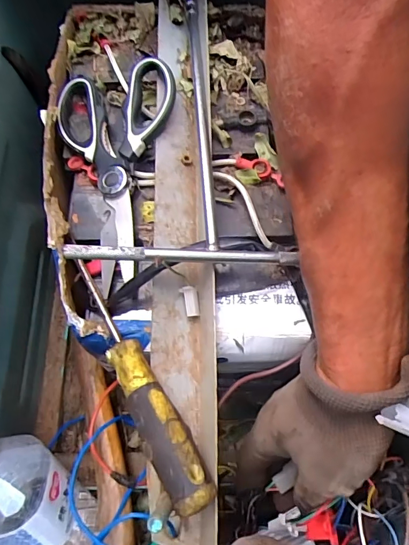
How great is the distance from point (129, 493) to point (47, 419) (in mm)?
120

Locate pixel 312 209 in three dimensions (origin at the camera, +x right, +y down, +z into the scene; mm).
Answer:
(56, -33, 214)

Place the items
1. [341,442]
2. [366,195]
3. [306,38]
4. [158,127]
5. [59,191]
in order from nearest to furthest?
[306,38] < [366,195] < [341,442] < [158,127] < [59,191]

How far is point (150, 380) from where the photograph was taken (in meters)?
0.242

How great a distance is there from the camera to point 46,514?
0.275m

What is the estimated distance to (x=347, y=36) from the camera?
0.173 m

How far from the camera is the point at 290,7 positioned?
0.595ft

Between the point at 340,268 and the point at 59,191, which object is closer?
the point at 340,268

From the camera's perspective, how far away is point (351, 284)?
0.215 m

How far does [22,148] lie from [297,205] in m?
0.300

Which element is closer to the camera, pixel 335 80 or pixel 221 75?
pixel 335 80

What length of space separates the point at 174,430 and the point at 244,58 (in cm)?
30.5

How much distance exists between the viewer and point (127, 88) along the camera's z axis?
1.185ft

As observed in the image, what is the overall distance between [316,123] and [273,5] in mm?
58

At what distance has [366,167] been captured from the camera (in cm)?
19.9

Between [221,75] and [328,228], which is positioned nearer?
[328,228]

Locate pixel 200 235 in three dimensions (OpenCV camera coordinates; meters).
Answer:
(-0.003, -0.027, 0.305)

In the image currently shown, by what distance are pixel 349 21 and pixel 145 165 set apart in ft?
0.639

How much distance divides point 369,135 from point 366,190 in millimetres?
26

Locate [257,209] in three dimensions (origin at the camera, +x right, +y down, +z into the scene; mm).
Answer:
(41, -49, 316)

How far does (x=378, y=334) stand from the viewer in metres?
0.222

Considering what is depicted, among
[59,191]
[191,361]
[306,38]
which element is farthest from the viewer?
[59,191]

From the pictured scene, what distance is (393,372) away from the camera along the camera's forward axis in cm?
22.8
